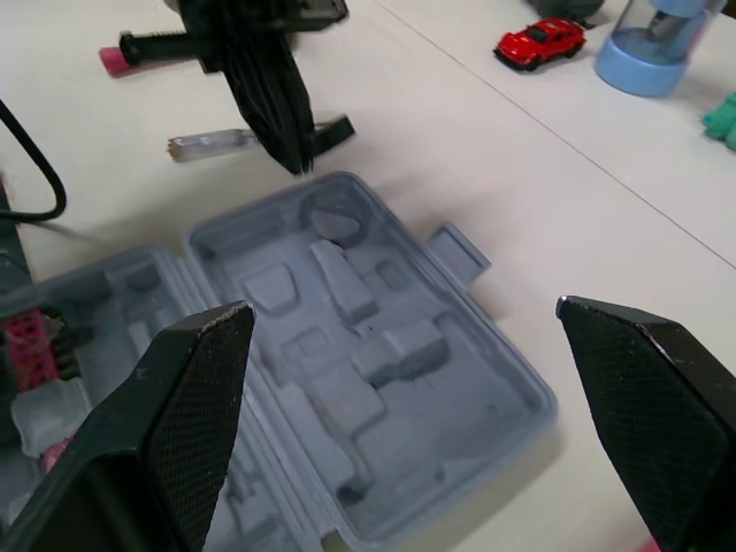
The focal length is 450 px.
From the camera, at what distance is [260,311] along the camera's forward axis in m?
0.248

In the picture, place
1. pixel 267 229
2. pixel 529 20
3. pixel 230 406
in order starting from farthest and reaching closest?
pixel 529 20
pixel 267 229
pixel 230 406

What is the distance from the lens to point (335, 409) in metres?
0.217

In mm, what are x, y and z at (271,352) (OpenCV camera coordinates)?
(-51, 38, 234)

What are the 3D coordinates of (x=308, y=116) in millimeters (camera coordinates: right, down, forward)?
(-32, -85, 234)

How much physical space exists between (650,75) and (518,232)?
252mm

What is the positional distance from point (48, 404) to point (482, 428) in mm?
202

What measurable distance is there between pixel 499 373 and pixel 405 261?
8.4 cm

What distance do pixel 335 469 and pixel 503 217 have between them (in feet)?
0.664

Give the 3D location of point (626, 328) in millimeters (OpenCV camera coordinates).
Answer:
(44, 8, 77)

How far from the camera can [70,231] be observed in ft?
0.940

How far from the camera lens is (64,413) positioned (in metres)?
0.202

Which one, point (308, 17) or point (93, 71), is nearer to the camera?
point (308, 17)

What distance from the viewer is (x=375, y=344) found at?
234mm

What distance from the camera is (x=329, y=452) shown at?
200 millimetres

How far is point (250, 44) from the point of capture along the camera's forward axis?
21.8cm

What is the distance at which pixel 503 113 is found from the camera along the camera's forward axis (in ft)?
1.282

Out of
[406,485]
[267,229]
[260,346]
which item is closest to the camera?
[406,485]

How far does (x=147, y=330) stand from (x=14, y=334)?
62 mm

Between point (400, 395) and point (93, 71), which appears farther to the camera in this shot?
point (93, 71)

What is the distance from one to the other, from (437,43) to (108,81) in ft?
1.026

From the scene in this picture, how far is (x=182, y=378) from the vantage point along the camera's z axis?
0.065 metres
